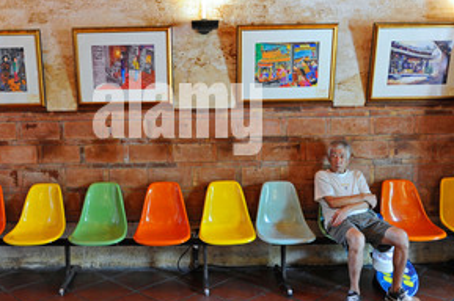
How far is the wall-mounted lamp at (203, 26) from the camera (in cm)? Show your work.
Edges: (191, 26), (218, 26)
Actual size ~ 25.8 cm
Size in pixels = 218 - 191 = 27 px
Focal length ~ 440 px
Distance from the camera = focal length * actual size / size in pixels = 440 * 25.8 / 27 = 420.4 cm
